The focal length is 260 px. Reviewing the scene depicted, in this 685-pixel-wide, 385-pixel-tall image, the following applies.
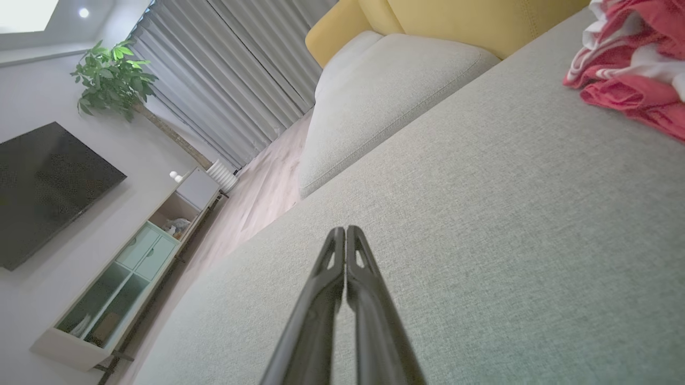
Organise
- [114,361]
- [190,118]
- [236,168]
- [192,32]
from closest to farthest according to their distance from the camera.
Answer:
[114,361] → [192,32] → [190,118] → [236,168]

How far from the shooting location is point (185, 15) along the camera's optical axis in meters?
2.989

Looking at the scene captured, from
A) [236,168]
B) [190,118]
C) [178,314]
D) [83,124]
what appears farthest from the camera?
[236,168]

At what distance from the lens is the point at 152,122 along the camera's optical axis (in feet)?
10.057

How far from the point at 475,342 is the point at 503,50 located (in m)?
0.613

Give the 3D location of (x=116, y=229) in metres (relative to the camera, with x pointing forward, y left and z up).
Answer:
(2.262, 1.981, -0.133)

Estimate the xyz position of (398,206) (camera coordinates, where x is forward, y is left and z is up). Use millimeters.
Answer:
(282, -60, 9)

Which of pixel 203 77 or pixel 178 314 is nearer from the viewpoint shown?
pixel 178 314

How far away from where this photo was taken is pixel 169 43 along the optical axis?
3148mm

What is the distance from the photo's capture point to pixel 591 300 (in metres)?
0.140

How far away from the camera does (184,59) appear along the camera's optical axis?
3.254 meters

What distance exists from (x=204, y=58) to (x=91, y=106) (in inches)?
53.57

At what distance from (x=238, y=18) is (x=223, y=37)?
0.287 m

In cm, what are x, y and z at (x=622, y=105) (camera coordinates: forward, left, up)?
(17.7, -19.8, 7.7)

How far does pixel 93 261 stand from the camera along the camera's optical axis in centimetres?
200.2

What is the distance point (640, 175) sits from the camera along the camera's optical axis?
0.157 metres

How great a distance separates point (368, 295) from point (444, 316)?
0.445 feet

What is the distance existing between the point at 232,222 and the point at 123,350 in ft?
4.069

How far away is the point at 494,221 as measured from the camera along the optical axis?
0.660ft

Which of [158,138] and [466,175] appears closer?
[466,175]

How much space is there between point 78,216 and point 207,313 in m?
2.467

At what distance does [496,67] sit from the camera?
0.380m
